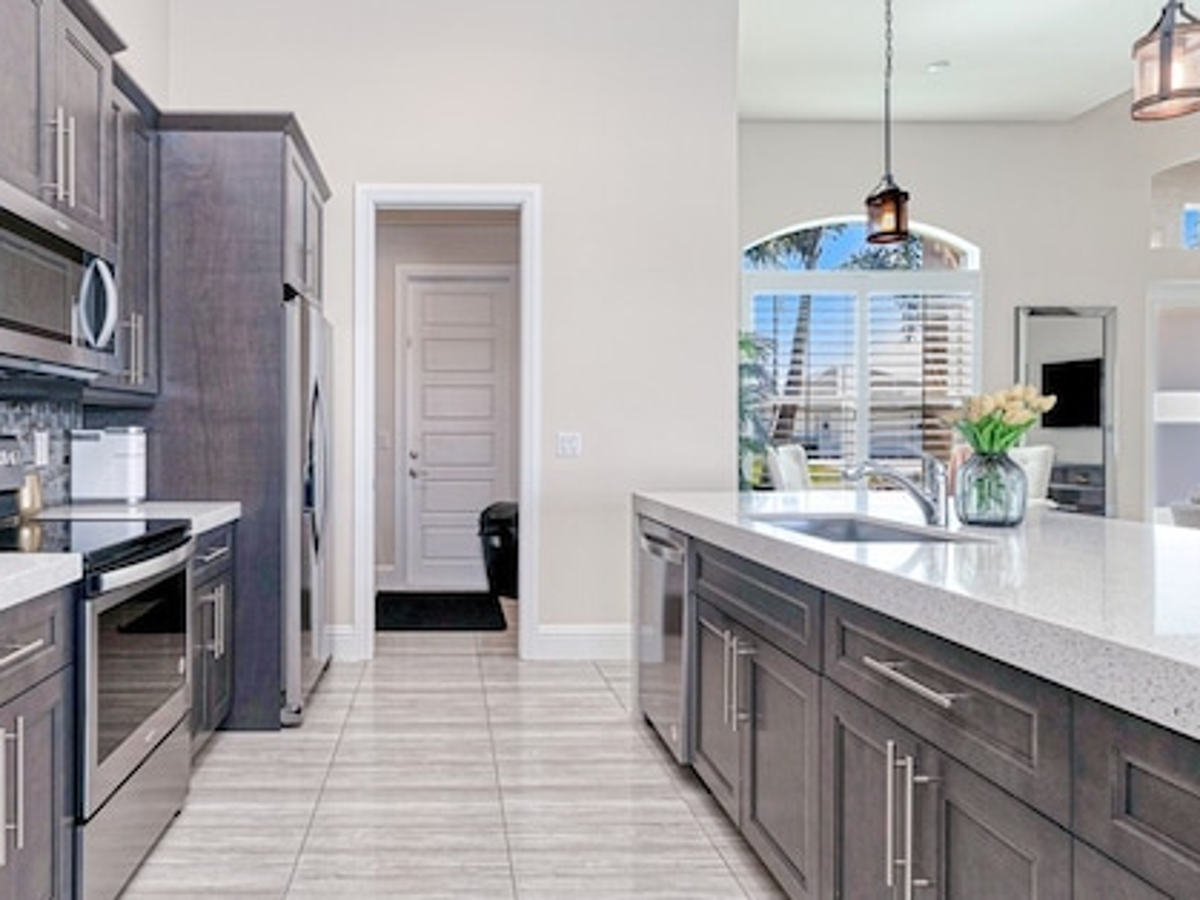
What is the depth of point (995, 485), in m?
2.488
